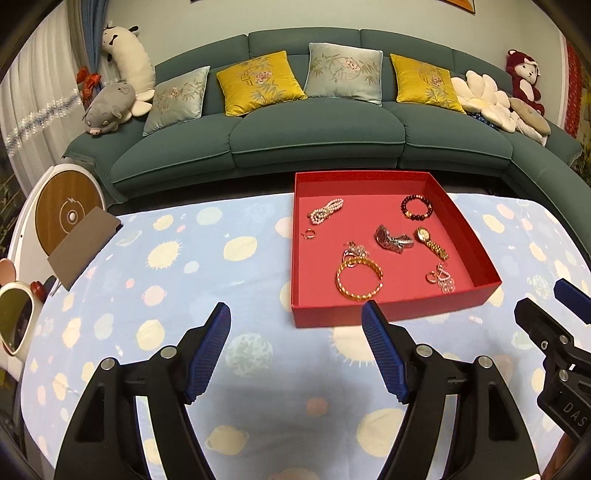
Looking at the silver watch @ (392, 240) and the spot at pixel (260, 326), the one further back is the silver watch @ (392, 240).
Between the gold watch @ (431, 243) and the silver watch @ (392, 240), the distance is 2.5 inches.
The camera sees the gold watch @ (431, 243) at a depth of 11.4 inches.
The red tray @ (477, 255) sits 9.0 inches from the camera.
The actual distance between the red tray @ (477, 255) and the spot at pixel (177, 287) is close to 15.9 inches.
